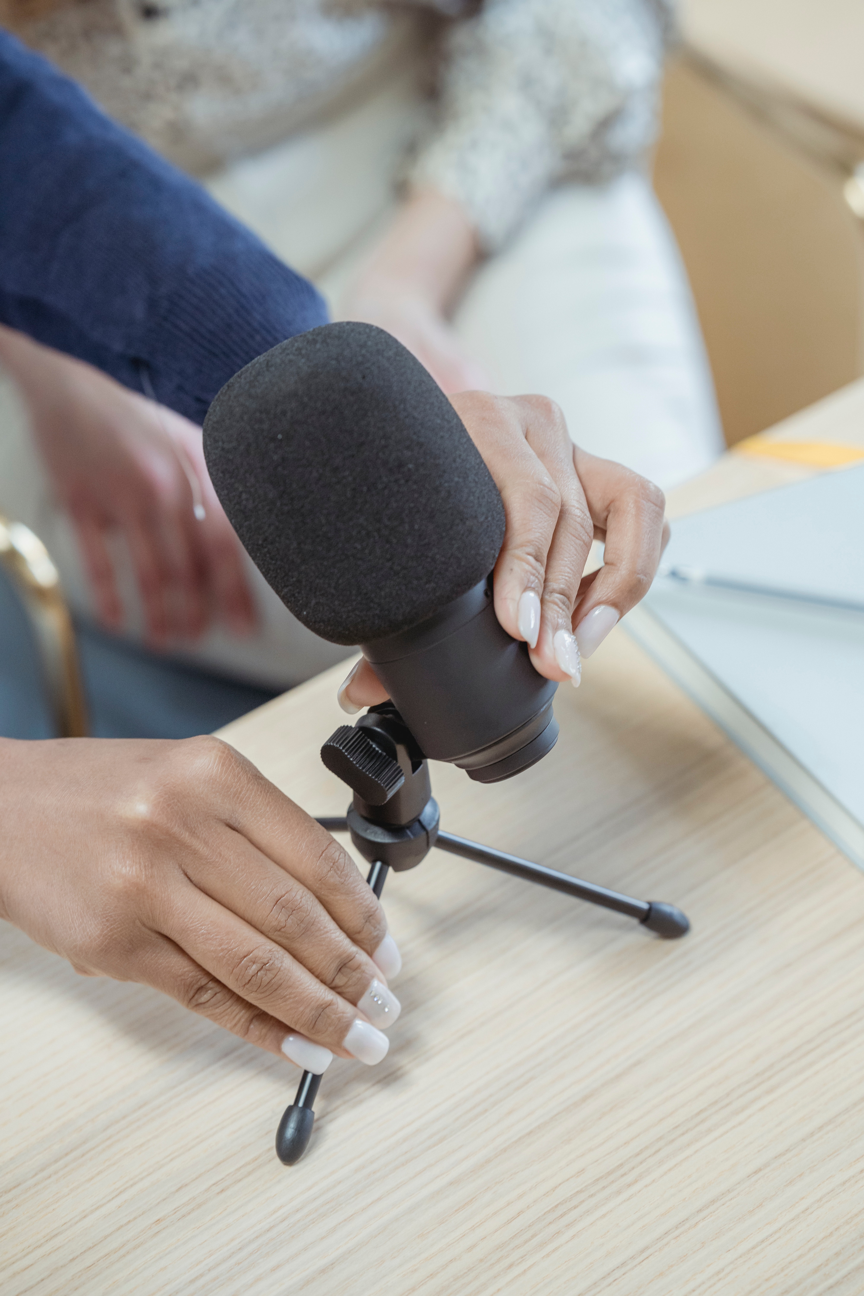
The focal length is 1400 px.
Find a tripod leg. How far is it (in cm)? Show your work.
Pixel: (310, 1081)
Opposite edges: (284, 1164), (377, 861)
Size in pixels = √((377 − 284)² + (1164 − 861)²) = 317 px
True size ≈ 10.3 cm
Depth = focal length × true size ÷ size in pixels = 1400 × 10.3 ÷ 317 = 45.5 cm
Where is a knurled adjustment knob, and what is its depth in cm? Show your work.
Pixel: (362, 765)
Opposite edges: (331, 735), (393, 793)
Size in pixels = √((393 − 331)² + (793 − 735)²) = 85 px
True size ≈ 2.7 cm
Depth = focal length × true size ÷ size in pixels = 1400 × 2.7 ÷ 85 = 44.5 cm
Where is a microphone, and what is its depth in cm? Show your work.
Pixel: (382, 537)
Opposite edges: (273, 350), (518, 770)
Size in pixels = √((518 − 273)² + (770 − 350)²) = 486 px
True size ≈ 13.8 cm
Depth = focal length × true size ÷ size in pixels = 1400 × 13.8 ÷ 486 = 39.8 cm
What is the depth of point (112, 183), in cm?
66.4
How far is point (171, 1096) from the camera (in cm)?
47.2
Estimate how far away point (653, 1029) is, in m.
0.475
